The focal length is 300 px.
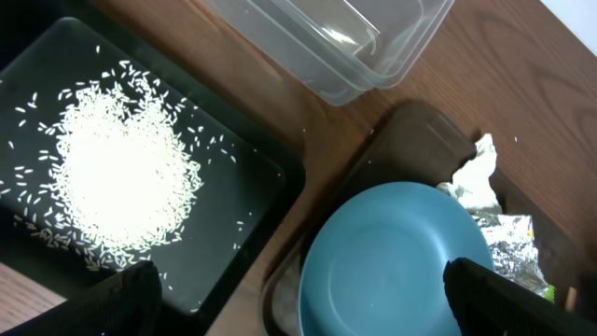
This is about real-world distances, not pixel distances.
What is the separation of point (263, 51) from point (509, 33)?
1.138 ft

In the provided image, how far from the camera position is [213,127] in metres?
0.287

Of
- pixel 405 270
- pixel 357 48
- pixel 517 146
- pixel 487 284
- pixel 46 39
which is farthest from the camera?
pixel 517 146

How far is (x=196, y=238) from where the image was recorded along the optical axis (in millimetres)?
273

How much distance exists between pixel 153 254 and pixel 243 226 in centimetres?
8.1

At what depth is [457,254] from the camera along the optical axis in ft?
1.040

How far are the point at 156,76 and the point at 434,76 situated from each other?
1.019 feet

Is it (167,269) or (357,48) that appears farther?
(357,48)

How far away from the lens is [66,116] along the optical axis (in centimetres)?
25.5

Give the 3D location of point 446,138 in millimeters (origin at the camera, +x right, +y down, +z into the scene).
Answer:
(171, -35, 355)

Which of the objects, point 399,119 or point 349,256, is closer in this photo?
point 349,256

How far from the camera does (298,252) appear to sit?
29.5 centimetres

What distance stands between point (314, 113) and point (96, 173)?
0.209 m

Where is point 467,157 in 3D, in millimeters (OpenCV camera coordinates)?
(197, -13, 357)

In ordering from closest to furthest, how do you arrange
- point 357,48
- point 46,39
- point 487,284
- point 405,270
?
point 487,284 → point 46,39 → point 405,270 → point 357,48

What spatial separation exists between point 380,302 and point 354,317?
31mm

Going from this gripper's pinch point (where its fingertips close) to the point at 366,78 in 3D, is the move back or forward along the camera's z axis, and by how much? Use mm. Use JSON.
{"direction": "forward", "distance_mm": 142}

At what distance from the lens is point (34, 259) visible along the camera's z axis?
0.745 ft

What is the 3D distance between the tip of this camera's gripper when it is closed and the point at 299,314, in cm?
18.4

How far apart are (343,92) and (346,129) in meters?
0.047

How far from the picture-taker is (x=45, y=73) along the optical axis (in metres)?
0.254

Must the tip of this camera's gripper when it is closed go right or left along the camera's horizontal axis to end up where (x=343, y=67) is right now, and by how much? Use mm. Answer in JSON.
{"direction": "right", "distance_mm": 35}

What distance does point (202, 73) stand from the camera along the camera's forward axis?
293 mm

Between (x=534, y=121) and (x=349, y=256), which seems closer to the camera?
(x=349, y=256)

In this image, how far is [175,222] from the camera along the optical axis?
27.0cm

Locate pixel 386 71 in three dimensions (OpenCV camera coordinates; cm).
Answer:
(7.0, -7.9, 24.6)

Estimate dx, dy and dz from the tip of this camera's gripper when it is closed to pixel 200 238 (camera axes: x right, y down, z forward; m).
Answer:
(-0.091, 0.030, 0.179)
